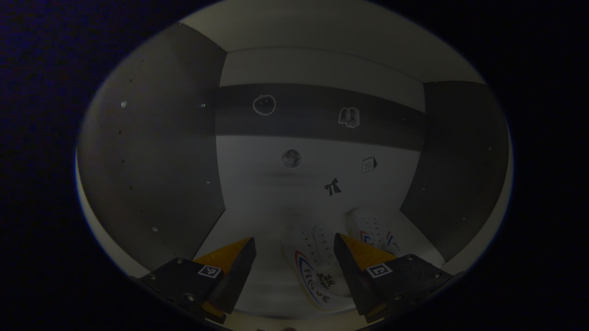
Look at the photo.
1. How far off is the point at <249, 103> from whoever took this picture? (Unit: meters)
0.252
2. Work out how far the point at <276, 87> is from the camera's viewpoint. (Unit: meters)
0.245
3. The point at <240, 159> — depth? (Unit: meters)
0.289
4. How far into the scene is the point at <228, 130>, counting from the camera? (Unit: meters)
0.266
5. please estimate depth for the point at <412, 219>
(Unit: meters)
0.280
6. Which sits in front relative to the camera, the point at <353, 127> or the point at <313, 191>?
point at <353, 127>
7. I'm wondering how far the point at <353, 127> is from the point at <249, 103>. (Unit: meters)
0.215
